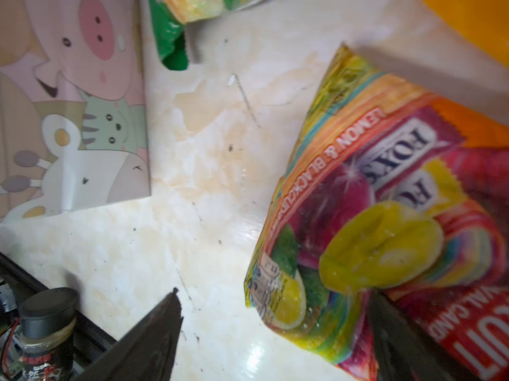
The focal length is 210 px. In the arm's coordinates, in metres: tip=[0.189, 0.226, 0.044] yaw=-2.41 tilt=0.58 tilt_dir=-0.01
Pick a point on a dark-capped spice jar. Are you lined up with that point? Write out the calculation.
Dark-capped spice jar: pixel (47, 326)
Spot straight below the gripper: (270, 302)
Offset right in the image ≈ -0.242 m
Offset up in the image ≈ -0.092 m
Image right, in the arm's axes = (cos(yaw), sin(yaw)) = (cos(-2.41), sin(-2.41)) = (-0.744, -0.668)
Image up, in the arm's axes = (-sin(yaw), cos(yaw)) = (0.668, -0.744)
Move = offset right · image right + offset up · image up = -0.242 · (-0.744, -0.668) + (-0.092) · (0.668, -0.744) = (0.119, 0.230) m
New position = tip + move = (0.189, 0.226) + (0.119, 0.230) = (0.308, 0.456) m
Distance to move = √(0.119² + 0.230²) = 0.259 m
Lined up (within 0.02 m)? 0.259 ≥ 0.02, so no
